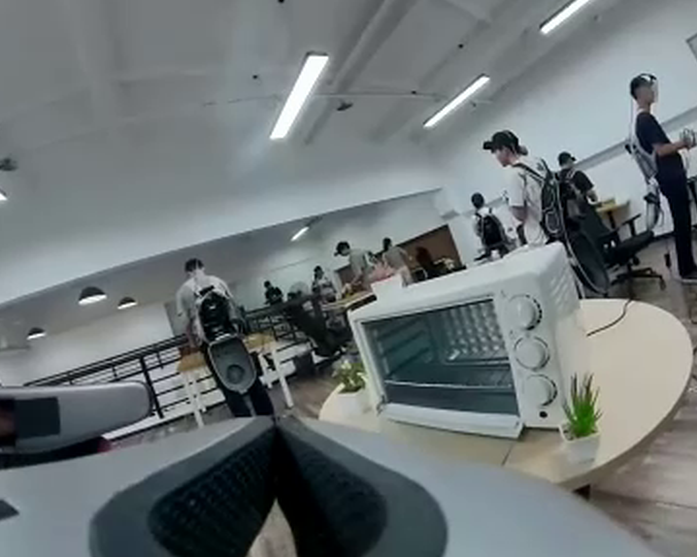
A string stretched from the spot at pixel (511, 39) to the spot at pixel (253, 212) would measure 4.57 m.
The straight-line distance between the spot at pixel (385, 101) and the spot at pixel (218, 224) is 3.22 m.
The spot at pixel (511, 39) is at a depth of 3.45 m.
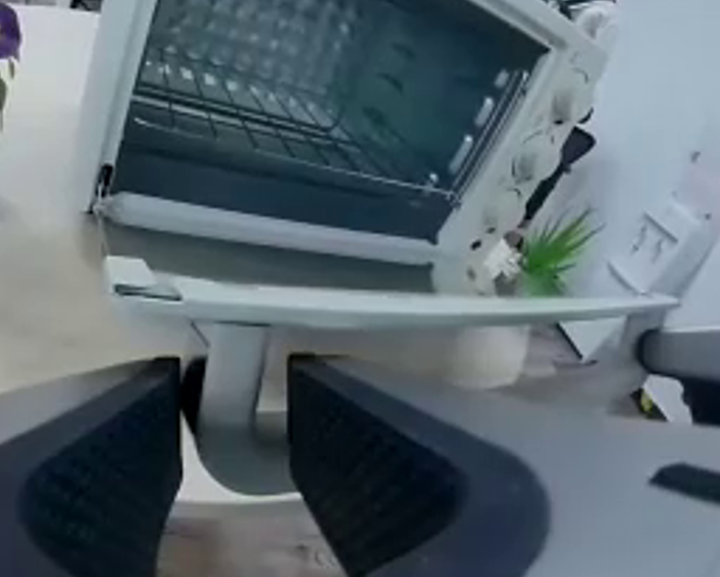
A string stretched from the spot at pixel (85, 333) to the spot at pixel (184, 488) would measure 0.10 m.
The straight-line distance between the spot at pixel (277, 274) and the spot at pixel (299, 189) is 0.07 m.
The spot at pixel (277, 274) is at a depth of 0.34 m.
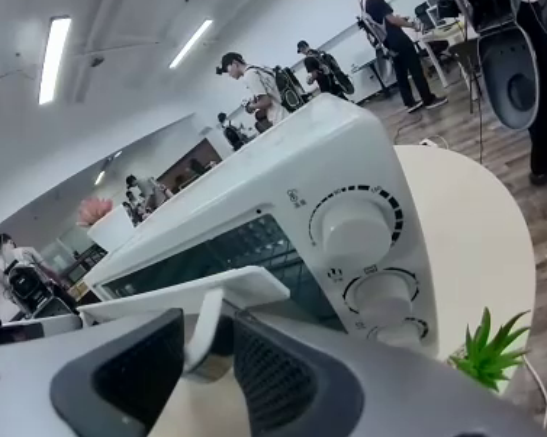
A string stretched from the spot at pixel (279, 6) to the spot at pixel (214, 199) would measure 5.16 m.
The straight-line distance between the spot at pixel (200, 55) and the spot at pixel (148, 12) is 2.01 m.
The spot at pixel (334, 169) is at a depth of 0.12 m.
